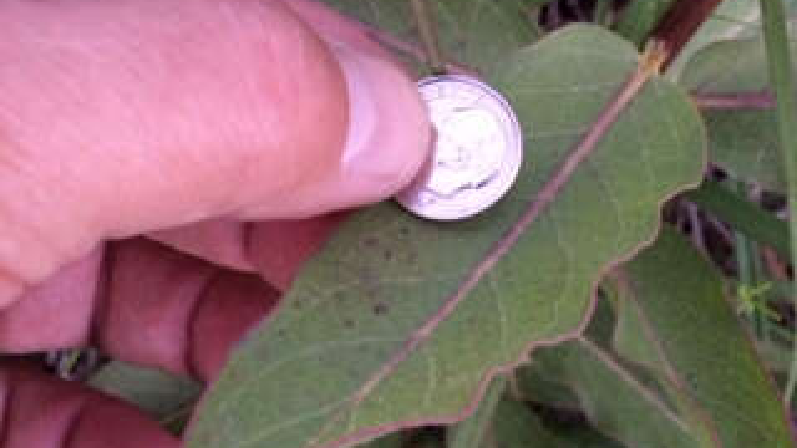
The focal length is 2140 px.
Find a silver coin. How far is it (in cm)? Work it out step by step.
Pixel: (464, 150)
Opposite edges: (449, 220), (476, 80)
Span in pixels = √((476 − 449)² + (220 − 80)²) = 143 px
Physical span ≈ 1.9 cm
Depth = focal length × physical span / span in pixels = 2140 × 1.9 / 143 = 28.4 cm
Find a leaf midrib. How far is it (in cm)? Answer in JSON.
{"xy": [447, 312], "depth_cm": 26.4}
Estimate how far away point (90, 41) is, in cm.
26.7
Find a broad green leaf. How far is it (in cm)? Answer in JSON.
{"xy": [444, 289], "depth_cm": 26.7}
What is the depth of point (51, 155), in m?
0.270
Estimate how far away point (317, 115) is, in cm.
28.1
